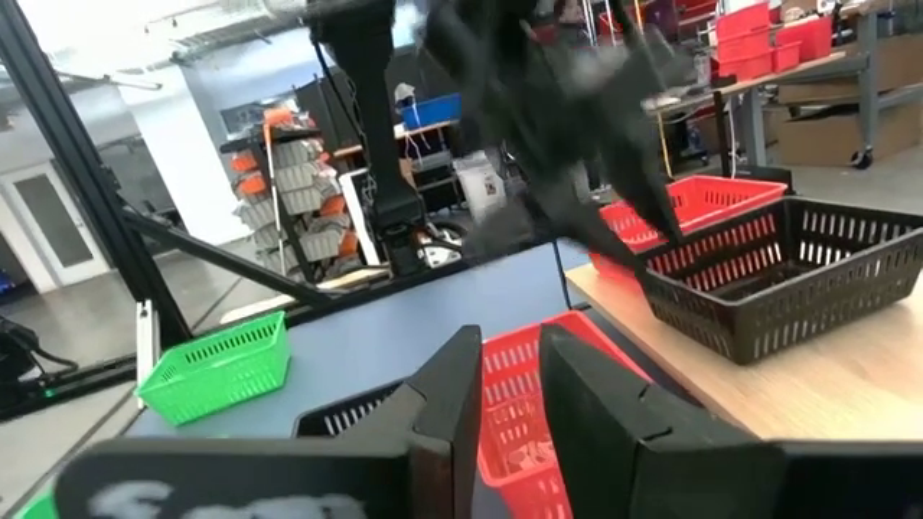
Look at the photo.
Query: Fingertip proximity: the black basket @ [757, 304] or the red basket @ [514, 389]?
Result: black basket
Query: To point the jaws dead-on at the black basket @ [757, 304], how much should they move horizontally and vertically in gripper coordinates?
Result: right 15.3 cm and down 5.7 cm
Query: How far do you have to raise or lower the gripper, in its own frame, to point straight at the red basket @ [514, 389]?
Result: down 17.3 cm
